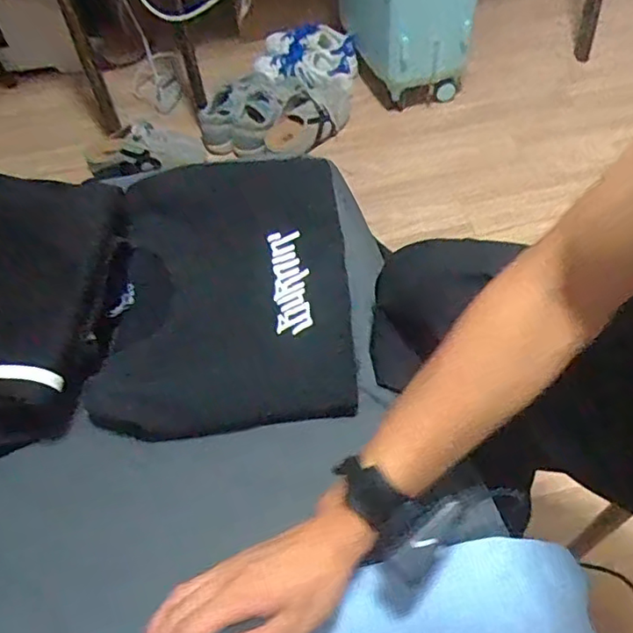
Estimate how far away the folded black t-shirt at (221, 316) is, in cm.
64.9
